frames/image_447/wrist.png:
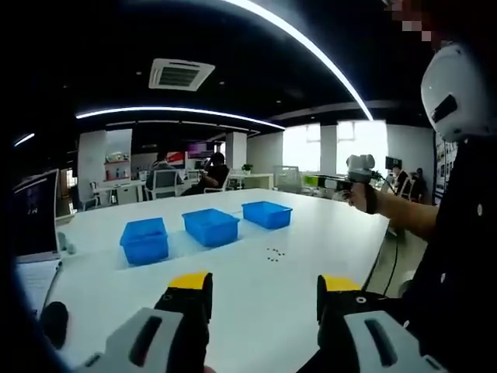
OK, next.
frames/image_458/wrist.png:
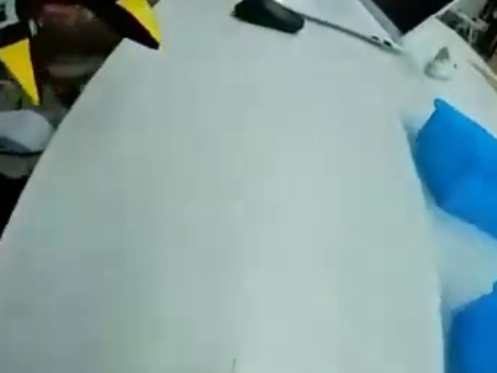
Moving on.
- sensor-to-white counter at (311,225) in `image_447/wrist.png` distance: 545 mm.
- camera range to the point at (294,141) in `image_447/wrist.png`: 4938 mm.
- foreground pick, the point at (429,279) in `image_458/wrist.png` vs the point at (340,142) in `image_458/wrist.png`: The point at (429,279) in `image_458/wrist.png`.
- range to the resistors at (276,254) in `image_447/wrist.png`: 361 mm.
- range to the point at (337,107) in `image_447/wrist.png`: 3294 mm.
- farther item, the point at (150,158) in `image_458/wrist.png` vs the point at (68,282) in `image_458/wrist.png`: The point at (150,158) in `image_458/wrist.png`.
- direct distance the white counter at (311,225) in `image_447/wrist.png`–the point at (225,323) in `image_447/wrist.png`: 443 mm.
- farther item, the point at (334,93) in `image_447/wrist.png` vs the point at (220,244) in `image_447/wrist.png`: The point at (334,93) in `image_447/wrist.png`.
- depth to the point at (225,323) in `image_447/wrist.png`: 170 mm.
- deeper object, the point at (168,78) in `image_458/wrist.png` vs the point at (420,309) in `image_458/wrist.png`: The point at (168,78) in `image_458/wrist.png`.
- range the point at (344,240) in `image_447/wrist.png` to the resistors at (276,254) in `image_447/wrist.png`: 214 mm.
